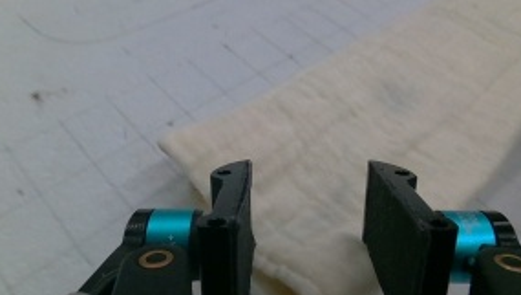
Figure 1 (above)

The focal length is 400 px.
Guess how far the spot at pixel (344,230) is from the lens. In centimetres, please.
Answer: roughly 10.8 centimeters
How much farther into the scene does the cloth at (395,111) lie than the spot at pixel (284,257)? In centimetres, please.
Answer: roughly 6.4 centimeters
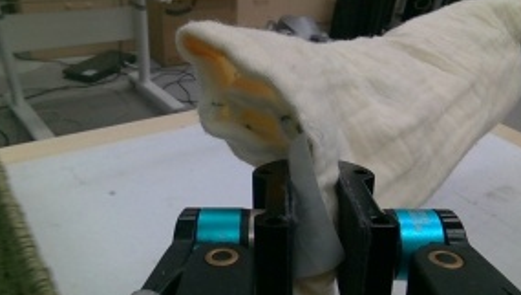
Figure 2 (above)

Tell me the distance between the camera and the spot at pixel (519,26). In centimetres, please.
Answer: roughly 26.1 centimeters
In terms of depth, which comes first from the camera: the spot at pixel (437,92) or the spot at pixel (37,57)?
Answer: the spot at pixel (437,92)
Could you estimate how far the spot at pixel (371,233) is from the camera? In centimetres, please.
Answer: roughly 7.5 centimeters
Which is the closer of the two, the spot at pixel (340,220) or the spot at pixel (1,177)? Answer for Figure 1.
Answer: the spot at pixel (340,220)
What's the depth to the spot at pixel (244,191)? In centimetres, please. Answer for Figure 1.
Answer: roughly 8.5 centimeters
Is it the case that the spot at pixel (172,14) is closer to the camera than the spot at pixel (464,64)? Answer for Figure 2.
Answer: no
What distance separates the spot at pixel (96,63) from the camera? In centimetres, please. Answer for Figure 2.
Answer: roughly 226.5 centimeters
